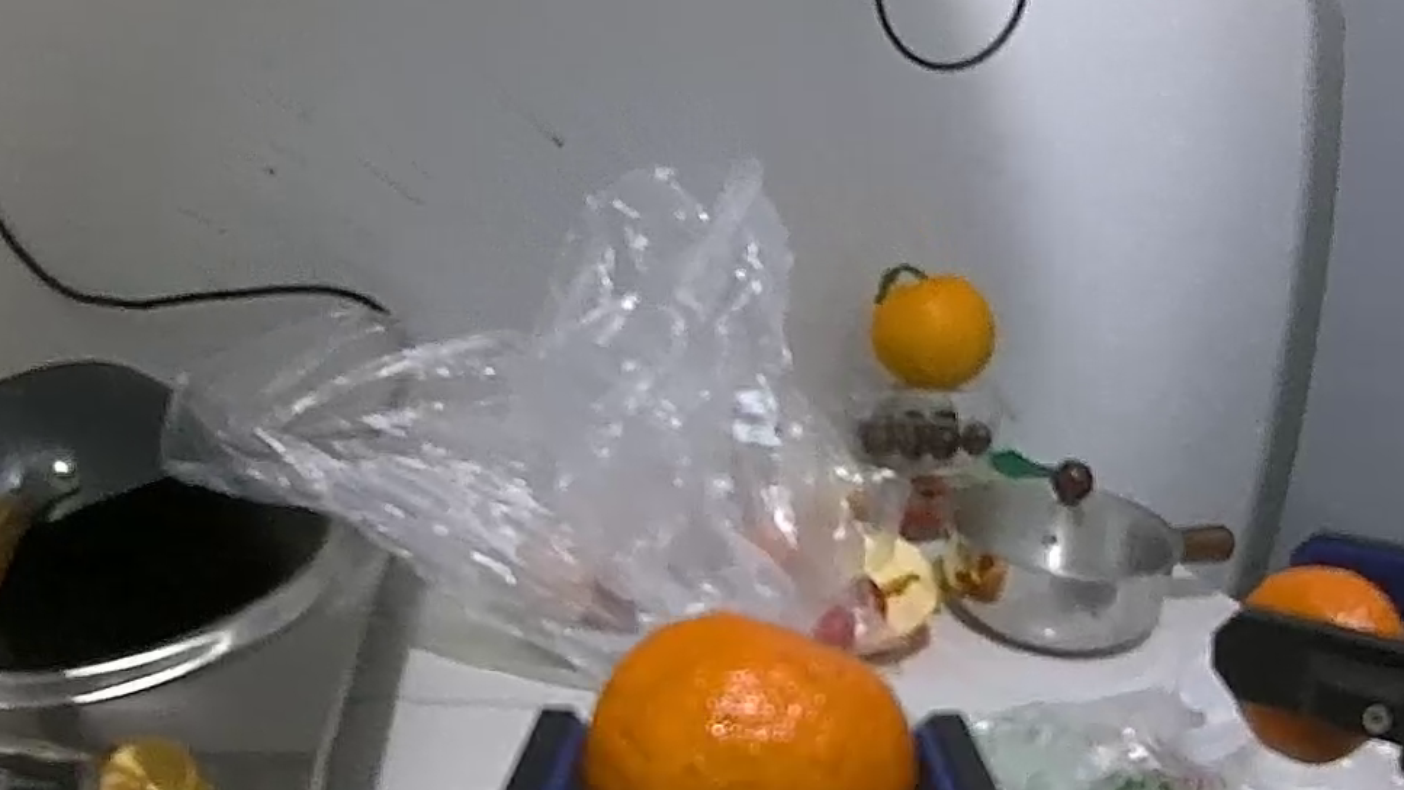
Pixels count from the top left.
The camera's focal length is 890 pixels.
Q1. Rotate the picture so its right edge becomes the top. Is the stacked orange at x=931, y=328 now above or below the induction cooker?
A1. Above.

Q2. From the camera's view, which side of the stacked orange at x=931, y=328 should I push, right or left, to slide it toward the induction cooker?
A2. Right.

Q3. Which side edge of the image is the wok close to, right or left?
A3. Left.

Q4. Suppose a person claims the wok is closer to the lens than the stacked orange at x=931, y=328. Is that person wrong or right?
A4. Right.

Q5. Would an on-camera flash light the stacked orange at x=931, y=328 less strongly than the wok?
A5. Yes.

